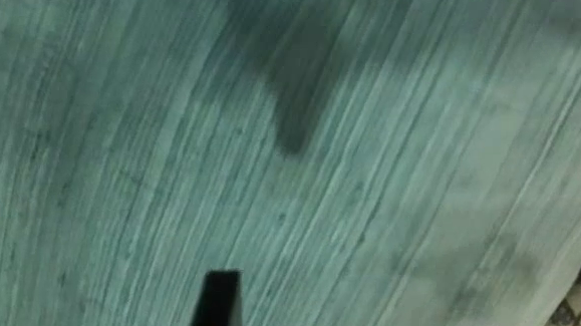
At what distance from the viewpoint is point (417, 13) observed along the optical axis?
0.186 metres

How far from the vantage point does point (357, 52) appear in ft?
0.614

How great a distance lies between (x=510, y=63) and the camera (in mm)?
190

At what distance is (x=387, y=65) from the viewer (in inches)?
7.37

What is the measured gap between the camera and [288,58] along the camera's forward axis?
0.622ft
